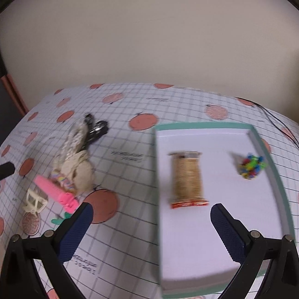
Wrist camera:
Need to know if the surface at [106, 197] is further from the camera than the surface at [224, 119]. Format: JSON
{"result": false}

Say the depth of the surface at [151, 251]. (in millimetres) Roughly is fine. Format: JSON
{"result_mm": 161}

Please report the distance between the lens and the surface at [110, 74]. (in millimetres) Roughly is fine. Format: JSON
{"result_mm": 520}

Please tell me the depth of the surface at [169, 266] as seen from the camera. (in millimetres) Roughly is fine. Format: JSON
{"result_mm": 142}

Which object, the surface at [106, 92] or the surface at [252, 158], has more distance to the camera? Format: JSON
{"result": "surface at [106, 92]"}

